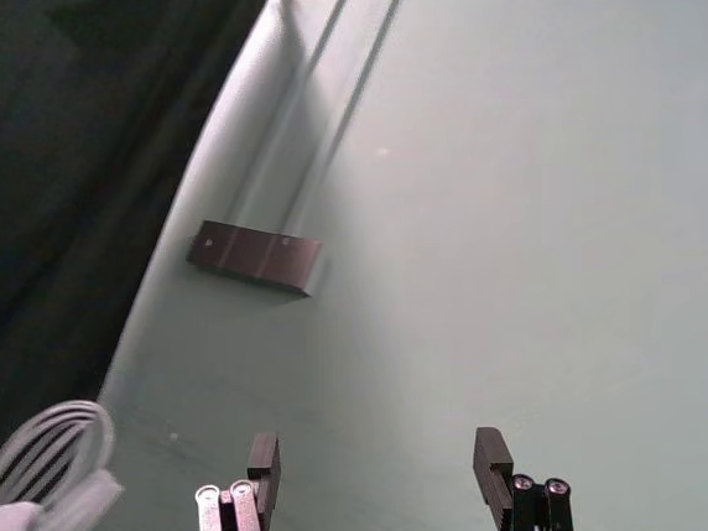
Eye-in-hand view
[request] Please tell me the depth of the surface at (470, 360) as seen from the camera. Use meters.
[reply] Around 0.70 m.
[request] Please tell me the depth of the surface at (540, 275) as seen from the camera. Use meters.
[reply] Around 0.71 m.
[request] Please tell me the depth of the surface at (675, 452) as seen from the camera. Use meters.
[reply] Around 0.58 m.
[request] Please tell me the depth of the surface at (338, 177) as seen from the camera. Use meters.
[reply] Around 0.91 m.
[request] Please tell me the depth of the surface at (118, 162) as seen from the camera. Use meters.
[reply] Around 0.88 m.
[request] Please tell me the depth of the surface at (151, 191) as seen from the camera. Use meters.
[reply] Around 0.93 m.
